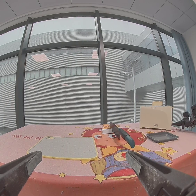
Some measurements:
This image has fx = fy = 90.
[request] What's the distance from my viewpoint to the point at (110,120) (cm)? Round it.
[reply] ~147 cm
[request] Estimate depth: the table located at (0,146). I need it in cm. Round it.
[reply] ~21 cm
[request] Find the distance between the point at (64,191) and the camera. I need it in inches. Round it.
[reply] ~5 in
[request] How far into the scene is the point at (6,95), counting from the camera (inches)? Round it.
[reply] ~47 in
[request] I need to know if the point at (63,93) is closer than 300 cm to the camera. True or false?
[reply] true
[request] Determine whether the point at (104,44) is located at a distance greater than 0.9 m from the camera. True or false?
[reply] true
